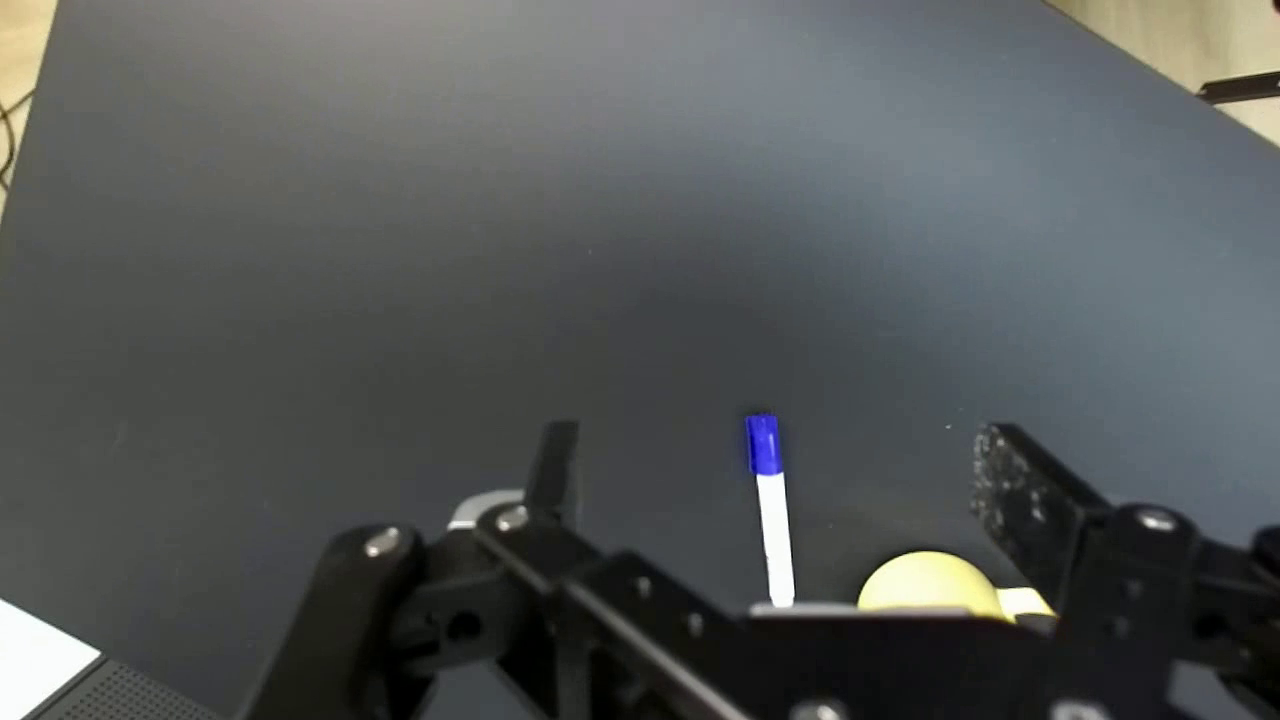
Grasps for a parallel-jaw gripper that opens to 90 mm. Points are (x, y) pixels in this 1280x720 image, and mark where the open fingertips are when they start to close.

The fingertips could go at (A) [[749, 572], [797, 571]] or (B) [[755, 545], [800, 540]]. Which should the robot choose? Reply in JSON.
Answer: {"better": "B", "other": "off_balance"}

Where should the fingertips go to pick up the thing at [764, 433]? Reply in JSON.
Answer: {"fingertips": [[746, 510], [804, 504]]}

